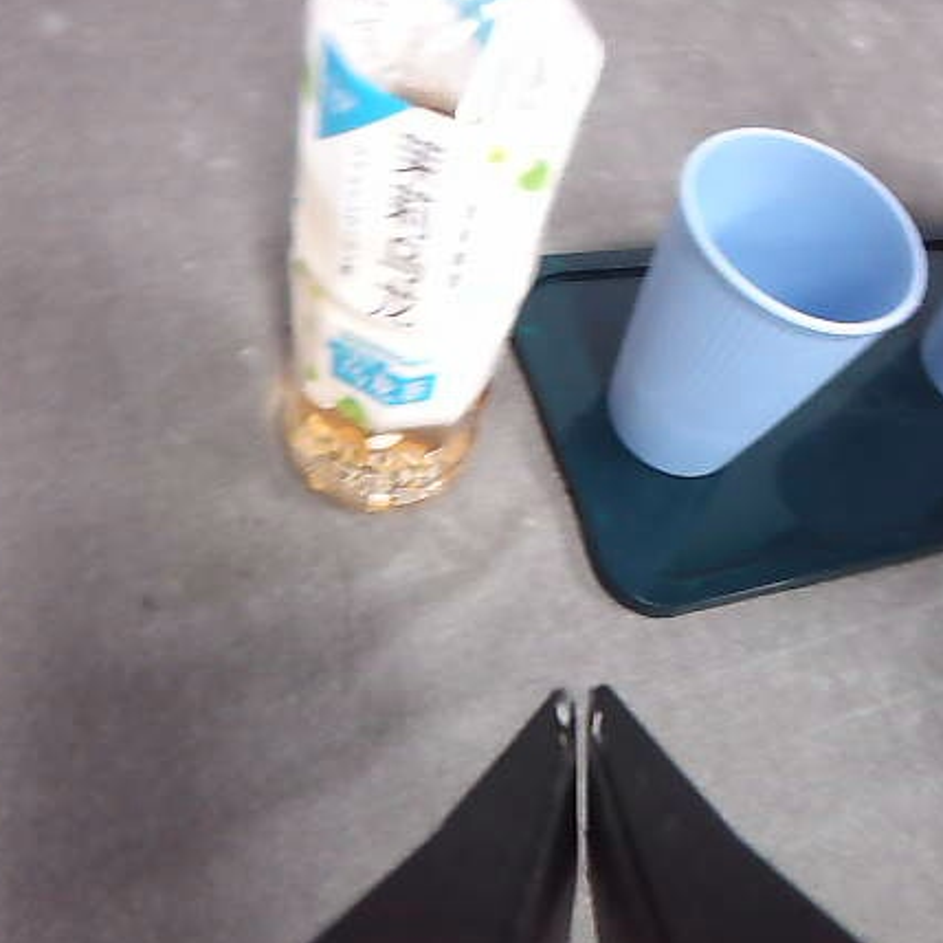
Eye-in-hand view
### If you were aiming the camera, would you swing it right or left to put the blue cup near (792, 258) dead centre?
Right.

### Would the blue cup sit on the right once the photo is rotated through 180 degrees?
No.

